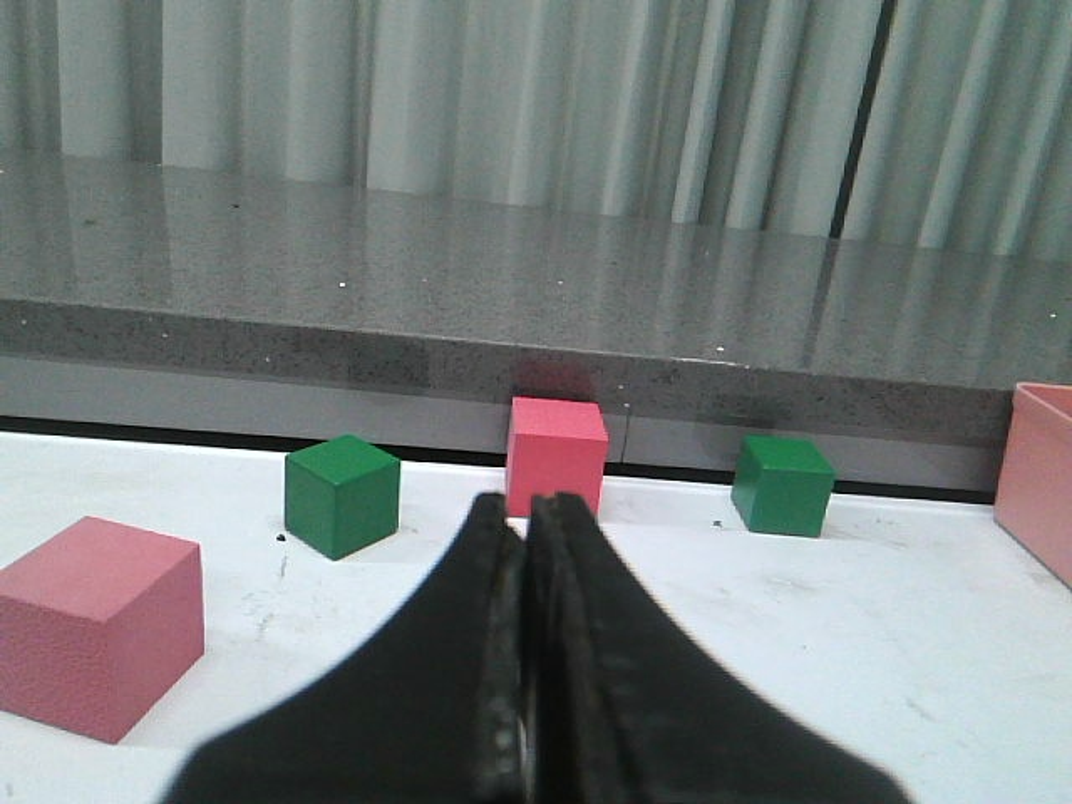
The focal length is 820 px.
- To stack the red cube located at 556,451 on top of the green cube located at 340,506, which way across the picture must the red cube located at 556,451 be moved, left or right?
- left
- If the arm must grab whichever item is horizontally nearer the right edge of the image, which does it take, the red cube located at 556,451 or the green cube located at 340,506?
- the red cube
- Would the pink bin located at 1032,506 be in the half of this photo touching the neighbouring image if the neighbour went on the right?
- yes
- Pushing the pink bin located at 1032,506 from its right side in the image, would it travel toward the edge or the middle of the photo?
- the middle
